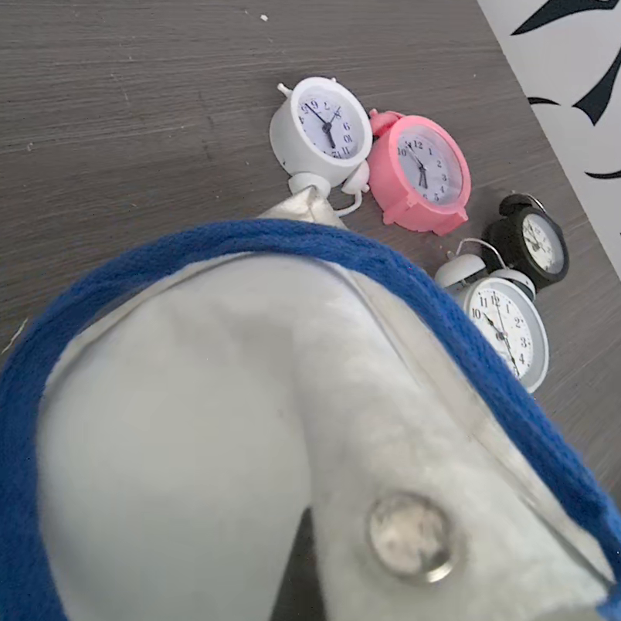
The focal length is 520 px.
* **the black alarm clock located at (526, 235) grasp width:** 10.2cm
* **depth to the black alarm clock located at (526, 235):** 56.4cm
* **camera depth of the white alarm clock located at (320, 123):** 46.7cm
